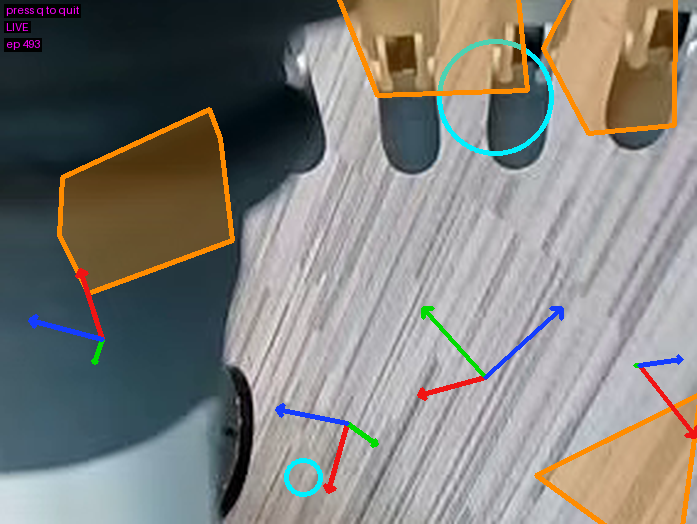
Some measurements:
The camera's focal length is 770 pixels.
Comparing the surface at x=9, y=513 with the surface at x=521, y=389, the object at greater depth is the surface at x=521, y=389.
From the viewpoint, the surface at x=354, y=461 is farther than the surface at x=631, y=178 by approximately 30.5 cm.
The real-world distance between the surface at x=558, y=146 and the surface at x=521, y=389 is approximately 28.9 cm.
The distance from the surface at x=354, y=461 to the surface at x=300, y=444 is 16.2 cm.
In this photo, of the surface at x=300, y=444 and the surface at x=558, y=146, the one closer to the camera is the surface at x=558, y=146.
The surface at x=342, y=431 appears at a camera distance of 116.0 cm.
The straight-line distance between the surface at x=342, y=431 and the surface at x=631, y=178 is 57.9 cm.
